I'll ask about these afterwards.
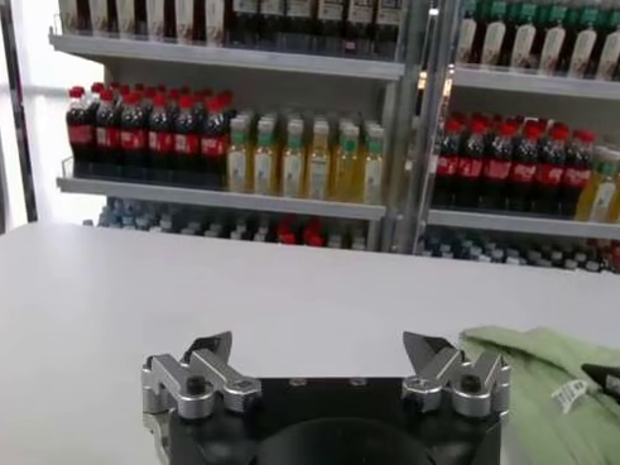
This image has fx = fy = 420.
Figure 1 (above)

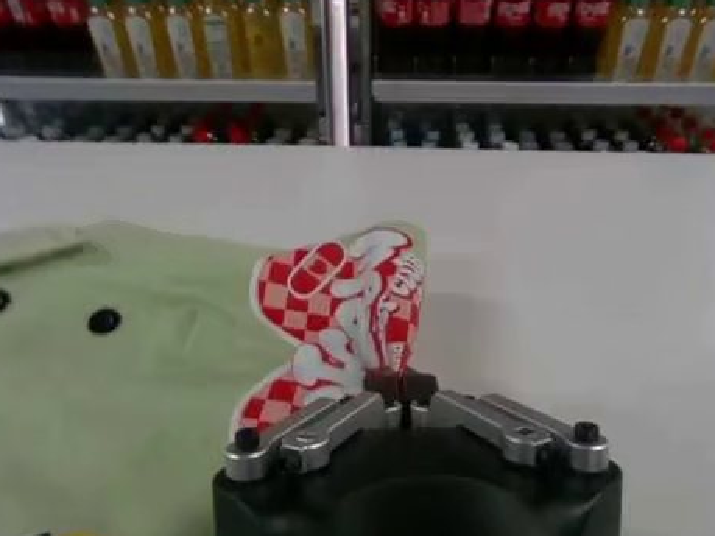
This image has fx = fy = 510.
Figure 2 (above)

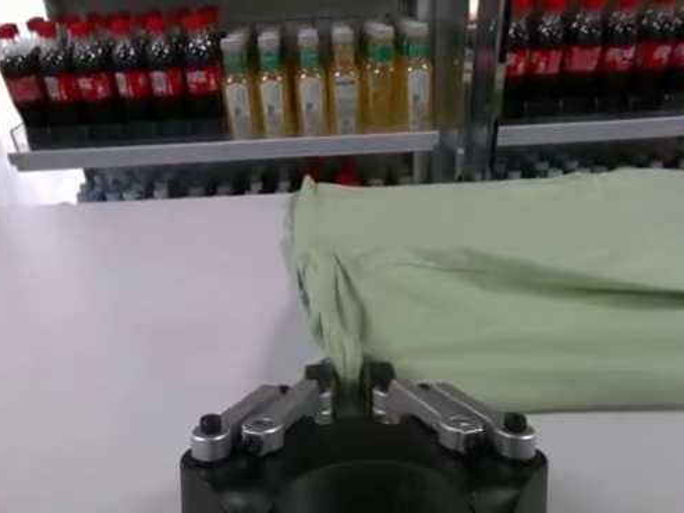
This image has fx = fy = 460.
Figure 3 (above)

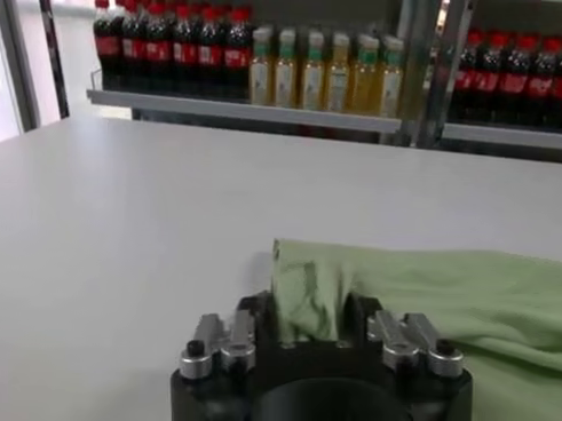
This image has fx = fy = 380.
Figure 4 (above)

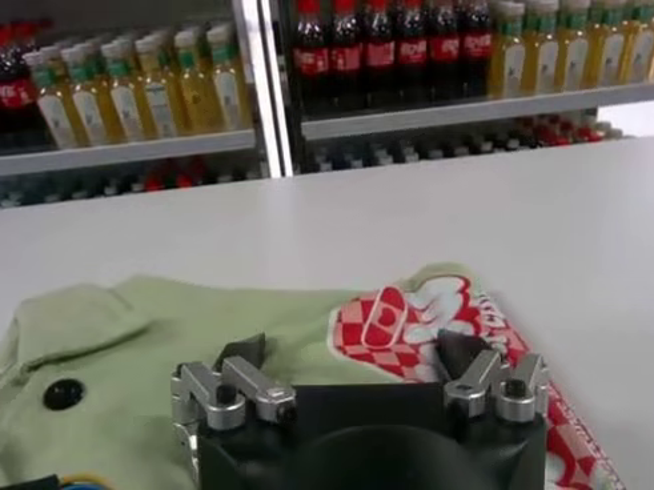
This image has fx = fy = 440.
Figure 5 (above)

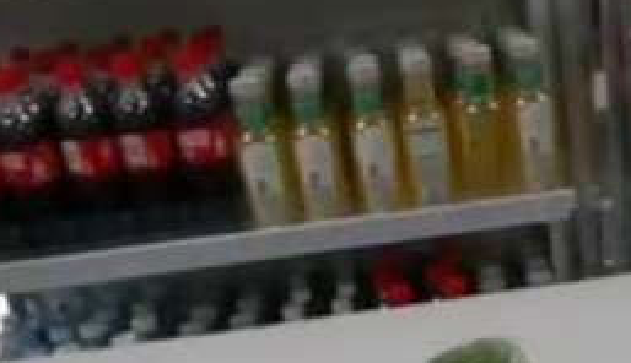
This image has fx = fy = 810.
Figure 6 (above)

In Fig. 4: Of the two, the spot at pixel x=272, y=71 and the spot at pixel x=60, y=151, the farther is the spot at pixel x=272, y=71.
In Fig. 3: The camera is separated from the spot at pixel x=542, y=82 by 0.85 m.
